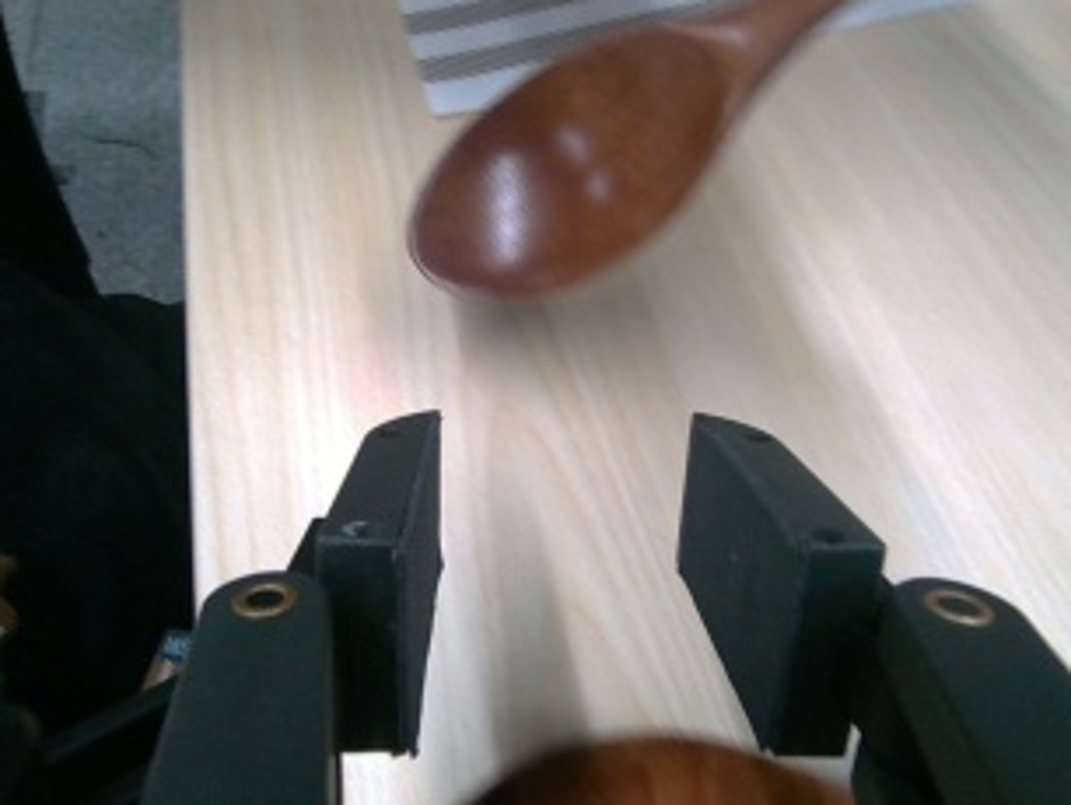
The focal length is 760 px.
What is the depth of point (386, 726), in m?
0.08
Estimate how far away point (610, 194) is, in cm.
13.8
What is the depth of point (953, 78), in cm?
20.1
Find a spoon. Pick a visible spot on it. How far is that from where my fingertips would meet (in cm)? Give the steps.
Where the fingertips would meet: pixel (549, 460), depth ≈ 11.2 cm
Spoon: pixel (568, 173), depth ≈ 13.9 cm
Forward = object depth − fingertip depth = 13.9 − 11.2 = 2.7 cm
Right of the fingertips ≈ 0.6 cm
Down from the fingertips ≈ -5.1 cm
Straight-line distance = √(forward² + right² + down²) = √(2.7² + 0.6² + (-5.1)²) = 5.8 cm
